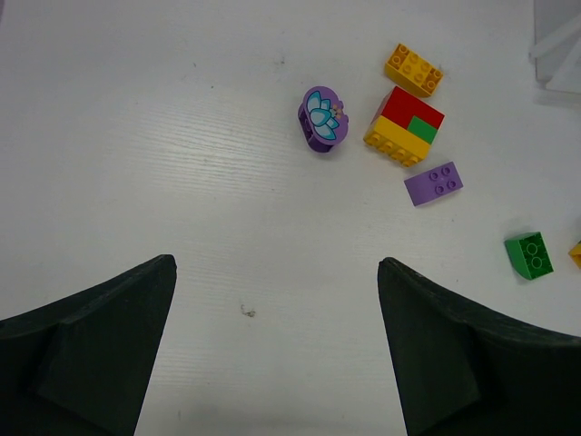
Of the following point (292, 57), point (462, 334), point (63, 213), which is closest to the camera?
point (462, 334)

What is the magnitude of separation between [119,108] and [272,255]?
218 millimetres

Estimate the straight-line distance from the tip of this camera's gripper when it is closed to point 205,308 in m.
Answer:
0.228

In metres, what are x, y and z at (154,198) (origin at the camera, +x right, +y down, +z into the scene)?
(-0.133, -0.025, 0.357)

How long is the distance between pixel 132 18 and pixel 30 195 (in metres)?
0.211

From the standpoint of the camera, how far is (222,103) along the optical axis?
37.6cm

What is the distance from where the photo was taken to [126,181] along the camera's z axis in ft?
1.164

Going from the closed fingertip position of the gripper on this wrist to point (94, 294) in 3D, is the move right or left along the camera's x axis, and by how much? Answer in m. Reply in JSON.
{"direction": "left", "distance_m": 0.049}

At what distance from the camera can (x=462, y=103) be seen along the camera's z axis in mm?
418

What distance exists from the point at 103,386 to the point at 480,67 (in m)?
0.496

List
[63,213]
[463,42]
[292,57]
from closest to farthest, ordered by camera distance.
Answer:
1. [63,213]
2. [292,57]
3. [463,42]

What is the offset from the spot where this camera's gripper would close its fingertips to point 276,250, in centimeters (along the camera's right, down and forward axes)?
(-0.5, 1.1, 22.0)

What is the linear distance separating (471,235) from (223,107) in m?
0.311

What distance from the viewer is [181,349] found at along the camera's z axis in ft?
1.139

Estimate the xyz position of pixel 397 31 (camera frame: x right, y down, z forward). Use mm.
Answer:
(130, -227, 415)

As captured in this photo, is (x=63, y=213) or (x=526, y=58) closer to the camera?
(x=63, y=213)

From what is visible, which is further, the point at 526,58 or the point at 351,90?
the point at 526,58

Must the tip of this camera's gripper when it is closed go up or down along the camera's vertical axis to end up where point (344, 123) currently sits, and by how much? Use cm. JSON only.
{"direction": "up", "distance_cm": 11.8}

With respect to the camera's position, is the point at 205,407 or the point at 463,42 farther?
the point at 463,42

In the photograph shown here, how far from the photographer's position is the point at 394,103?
14.58 inches

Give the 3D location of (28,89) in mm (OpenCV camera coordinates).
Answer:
(-258, -134, 350)

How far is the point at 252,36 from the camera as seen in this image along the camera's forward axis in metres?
0.388

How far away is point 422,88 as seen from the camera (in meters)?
0.392

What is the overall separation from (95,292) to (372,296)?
319 mm

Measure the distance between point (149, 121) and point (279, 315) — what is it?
9.45 inches

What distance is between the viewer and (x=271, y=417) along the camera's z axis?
35.3cm

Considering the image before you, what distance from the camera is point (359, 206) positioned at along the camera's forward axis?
38.7cm
